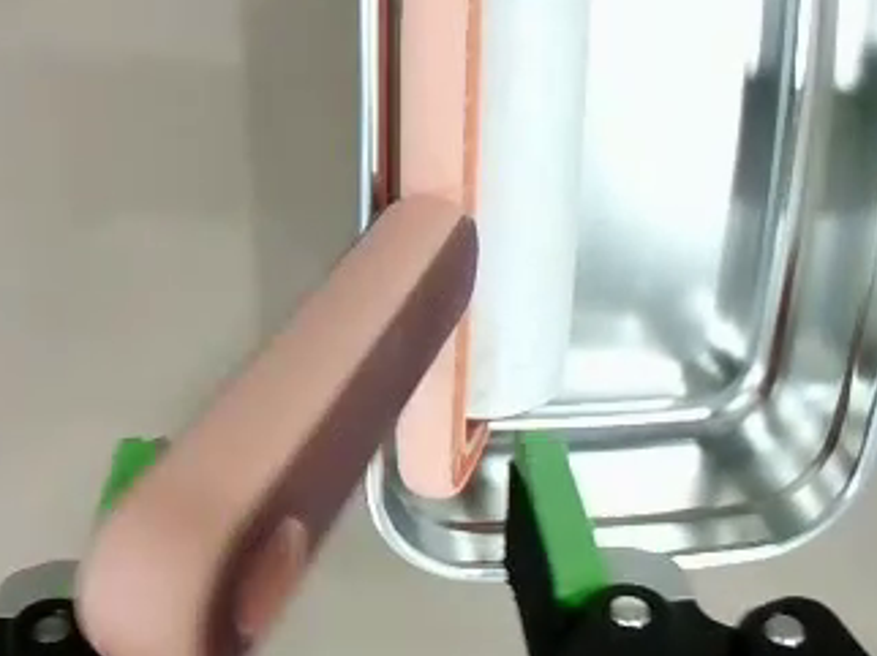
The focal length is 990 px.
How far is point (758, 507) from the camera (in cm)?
23.2
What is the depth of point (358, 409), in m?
0.14
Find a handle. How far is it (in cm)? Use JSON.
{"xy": [276, 480], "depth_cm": 11.8}
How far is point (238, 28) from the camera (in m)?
0.24
